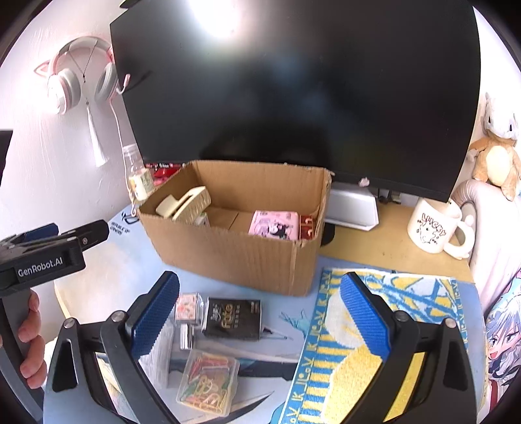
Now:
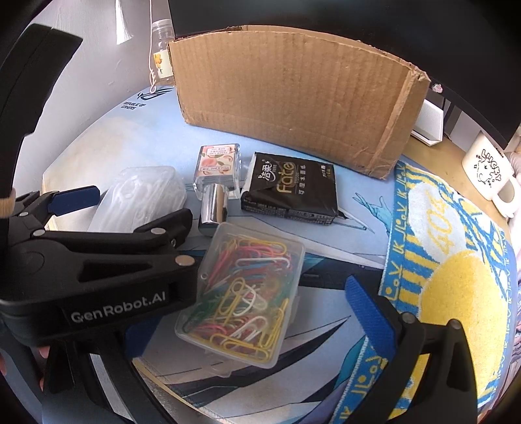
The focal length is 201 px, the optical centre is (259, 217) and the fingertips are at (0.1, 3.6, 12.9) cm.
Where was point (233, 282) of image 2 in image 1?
[201, 378]
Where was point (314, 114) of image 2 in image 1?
[240, 269]
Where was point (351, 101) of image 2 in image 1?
[260, 263]
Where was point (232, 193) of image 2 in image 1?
[197, 326]
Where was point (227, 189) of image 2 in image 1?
[193, 325]
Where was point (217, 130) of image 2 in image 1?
[184, 270]
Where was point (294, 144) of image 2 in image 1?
[235, 283]
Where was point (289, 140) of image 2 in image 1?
[231, 281]
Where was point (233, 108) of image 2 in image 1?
[190, 261]
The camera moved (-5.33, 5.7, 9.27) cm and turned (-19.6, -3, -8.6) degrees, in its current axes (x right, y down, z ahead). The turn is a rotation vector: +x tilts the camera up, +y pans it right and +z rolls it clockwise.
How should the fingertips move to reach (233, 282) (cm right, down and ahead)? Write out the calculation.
In image 1: (201, 378)
Lens distortion: too large to triangulate
Estimated depth ≈ 9.7 cm
Right of the camera ≈ -1.3 cm
Down from the camera ≈ 3.3 cm
Offset = (right, down, depth) − fingertips = (-1.3, 3.3, 9.7) − (0.1, 3.6, 12.9) = (-1.4, -0.3, -3.2) cm
Is that point where the fingertips would close? maybe
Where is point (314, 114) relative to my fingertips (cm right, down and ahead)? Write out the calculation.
In image 1: (240, 269)
Lens distortion: too large to triangulate
Estimated depth ≈ 13.4 cm
Right of the camera ≈ 4.2 cm
Down from the camera ≈ -7.7 cm
Offset = (right, down, depth) − fingertips = (4.2, -7.7, 13.4) − (0.1, 3.6, 12.9) = (4.1, -11.3, 0.5) cm
Is that point where the fingertips would close? no
